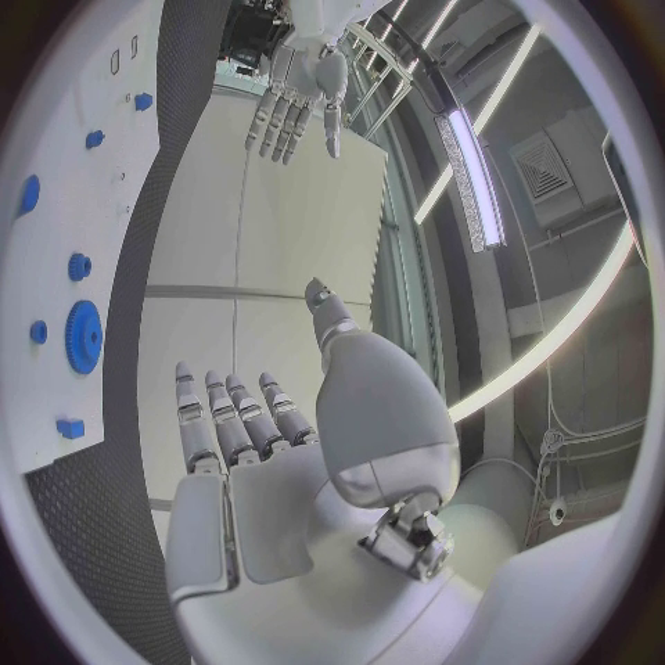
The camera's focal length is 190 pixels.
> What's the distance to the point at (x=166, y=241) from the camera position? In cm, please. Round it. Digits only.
82
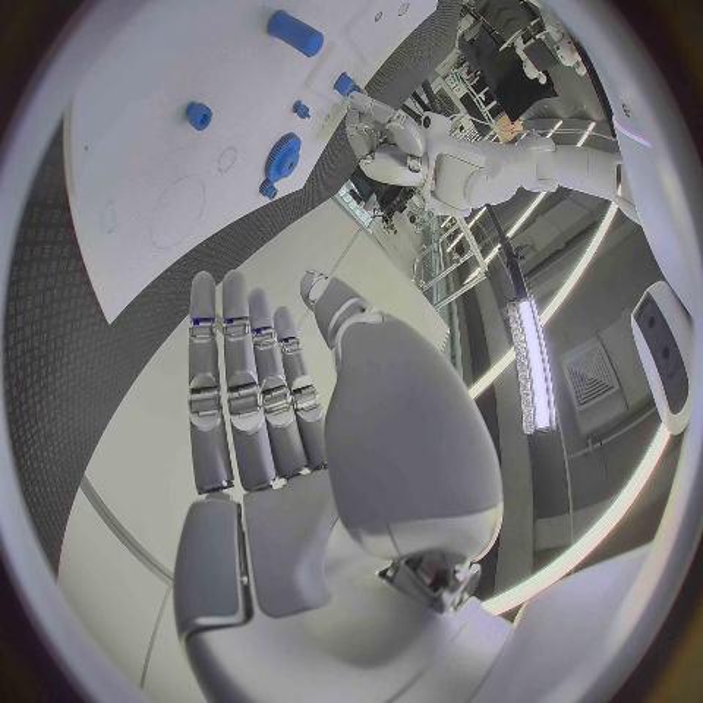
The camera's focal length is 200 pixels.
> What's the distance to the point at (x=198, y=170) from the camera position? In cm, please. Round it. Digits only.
12
